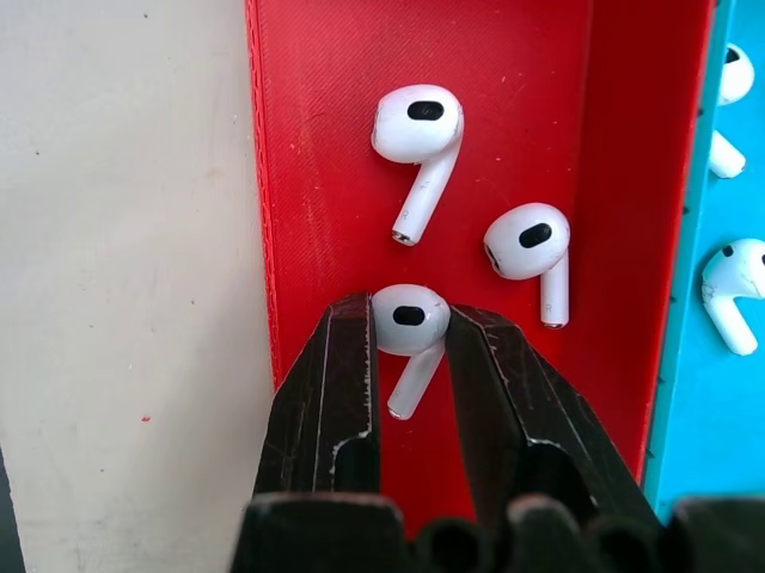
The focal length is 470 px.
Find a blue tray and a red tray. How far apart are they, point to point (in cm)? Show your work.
Blue tray: pixel (708, 432), depth ≈ 13.0 cm
Red tray: pixel (577, 90), depth ≈ 10.2 cm
Offset across the image ≈ 9.7 cm
Depth offset = 13.0 − 10.2 = 2.8 cm
Total distance = √(offset across the image² + depth offset²) = √(9.7² + 2.8²) = 10.1 cm
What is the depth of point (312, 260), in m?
0.10
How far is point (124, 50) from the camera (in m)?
0.09
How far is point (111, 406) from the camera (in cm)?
10.6
